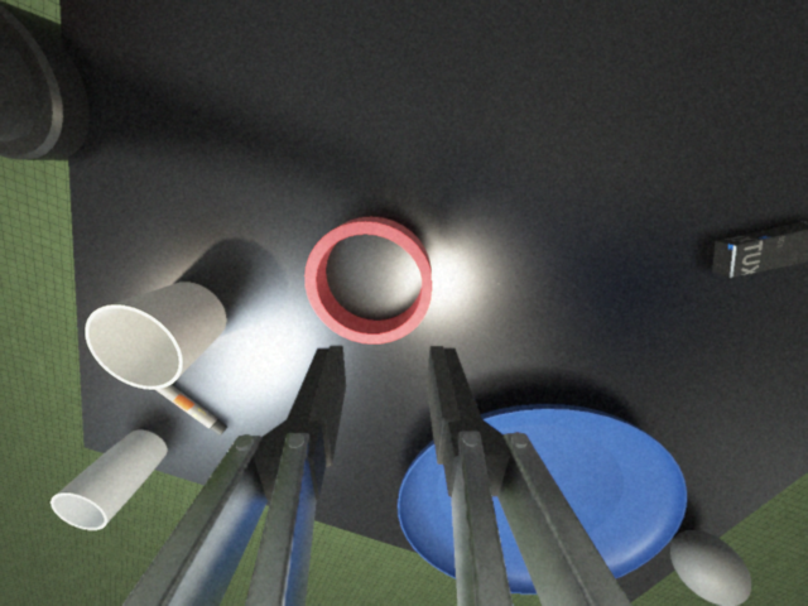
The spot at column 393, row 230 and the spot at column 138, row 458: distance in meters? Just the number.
0.337
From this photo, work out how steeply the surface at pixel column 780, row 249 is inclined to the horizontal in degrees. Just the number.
0
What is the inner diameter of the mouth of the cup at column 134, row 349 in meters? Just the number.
0.063
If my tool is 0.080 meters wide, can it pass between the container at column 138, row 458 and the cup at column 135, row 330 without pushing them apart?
Yes.
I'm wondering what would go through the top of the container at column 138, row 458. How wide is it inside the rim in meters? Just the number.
0.044
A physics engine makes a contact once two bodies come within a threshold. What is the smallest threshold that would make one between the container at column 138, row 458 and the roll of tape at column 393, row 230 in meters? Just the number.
0.252
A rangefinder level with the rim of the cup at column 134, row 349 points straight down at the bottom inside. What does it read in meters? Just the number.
0.057
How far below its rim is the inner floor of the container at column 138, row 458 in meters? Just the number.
0.068
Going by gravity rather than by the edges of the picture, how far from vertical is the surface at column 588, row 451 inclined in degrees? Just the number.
90
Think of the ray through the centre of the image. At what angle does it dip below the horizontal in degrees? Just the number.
67
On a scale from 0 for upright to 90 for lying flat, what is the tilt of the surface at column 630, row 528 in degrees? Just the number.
69
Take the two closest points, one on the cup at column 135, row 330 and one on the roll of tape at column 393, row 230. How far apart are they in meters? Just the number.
0.085
